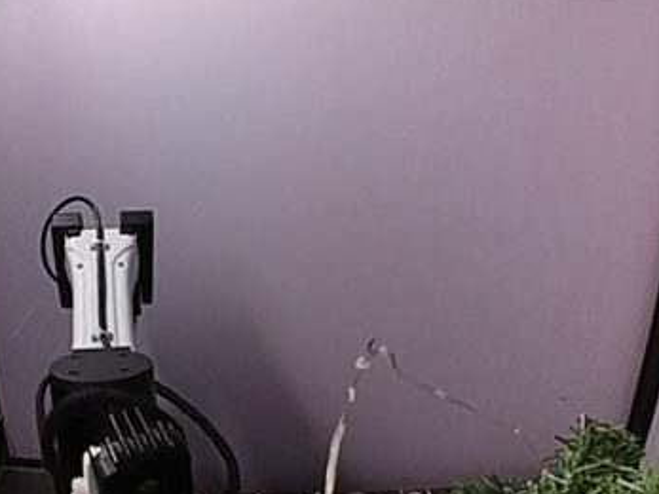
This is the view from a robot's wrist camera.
**Along the viewing direction, how far away is the spot at pixel (561, 266)?**
890 millimetres

**Measure how far the spot at pixel (2, 103) and the spot at pixel (475, 263) are from each other.**
657 millimetres

**depth of the spot at pixel (320, 388)**
895 millimetres

**Judge whether the spot at pixel (215, 394) lies more than 500 millimetres away from the camera.**
Yes

